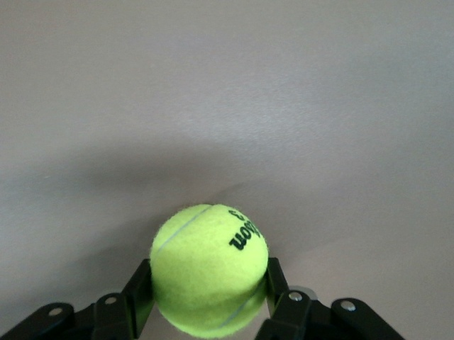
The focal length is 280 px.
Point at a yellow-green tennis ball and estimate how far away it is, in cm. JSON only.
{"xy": [208, 255], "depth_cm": 13.3}
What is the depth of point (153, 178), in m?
0.175
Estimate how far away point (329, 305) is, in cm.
19.5
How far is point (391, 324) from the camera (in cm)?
20.2
